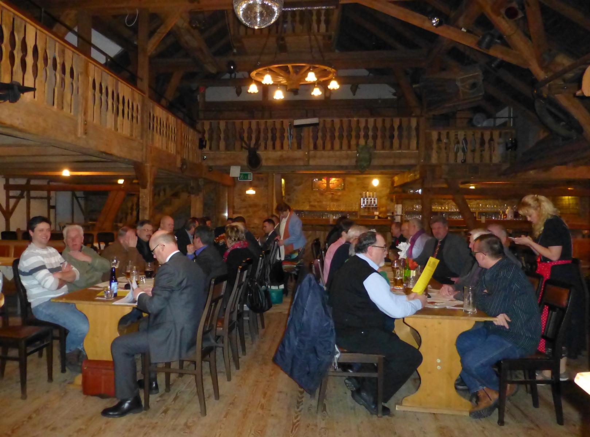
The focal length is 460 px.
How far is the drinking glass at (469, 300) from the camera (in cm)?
332.2
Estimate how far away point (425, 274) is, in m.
3.244
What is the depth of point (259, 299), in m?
5.195
